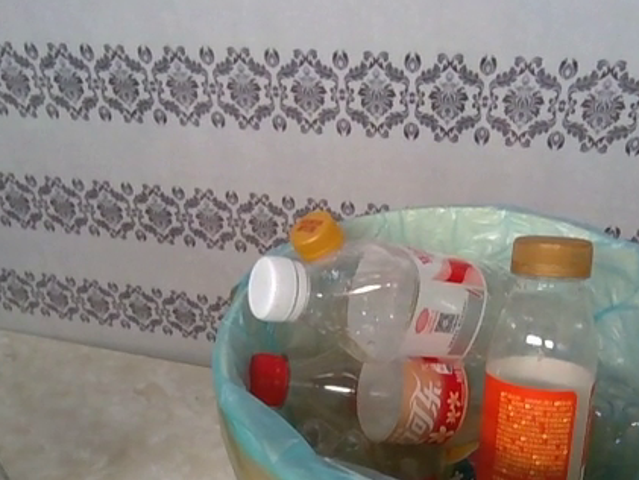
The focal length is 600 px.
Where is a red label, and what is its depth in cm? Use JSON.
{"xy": [528, 423], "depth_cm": 30.7}
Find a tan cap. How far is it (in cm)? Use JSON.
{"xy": [316, 234], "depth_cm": 35.3}
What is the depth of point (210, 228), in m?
0.63
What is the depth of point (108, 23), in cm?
51.7
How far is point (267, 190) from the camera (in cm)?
58.0
